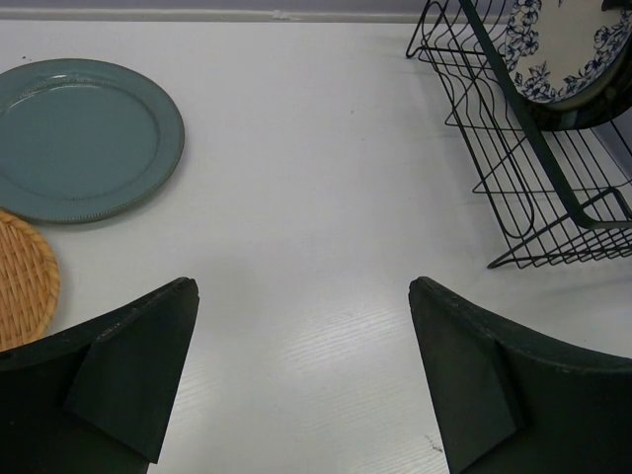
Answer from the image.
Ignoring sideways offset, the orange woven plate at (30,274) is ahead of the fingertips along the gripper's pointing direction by 4.5 inches.
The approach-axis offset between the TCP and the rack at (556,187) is 7.6 inches.
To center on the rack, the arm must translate right.
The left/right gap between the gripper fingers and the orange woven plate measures 10.0 inches to the left.
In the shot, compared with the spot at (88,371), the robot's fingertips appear higher.
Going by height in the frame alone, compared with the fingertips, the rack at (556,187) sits higher.
